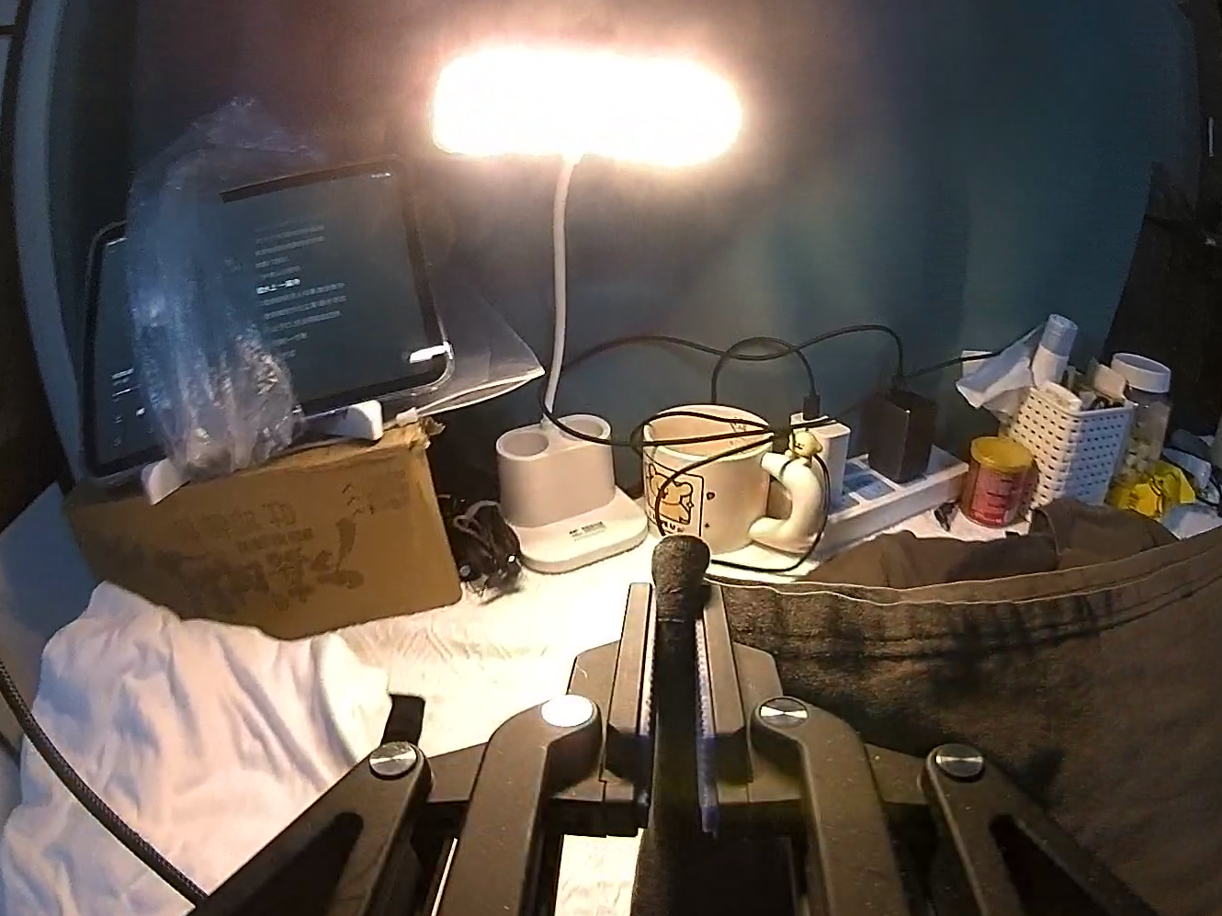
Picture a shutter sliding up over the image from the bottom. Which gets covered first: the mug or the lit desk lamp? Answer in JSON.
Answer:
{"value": "the mug"}
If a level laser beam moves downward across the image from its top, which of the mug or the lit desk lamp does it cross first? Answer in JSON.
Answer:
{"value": "the lit desk lamp"}
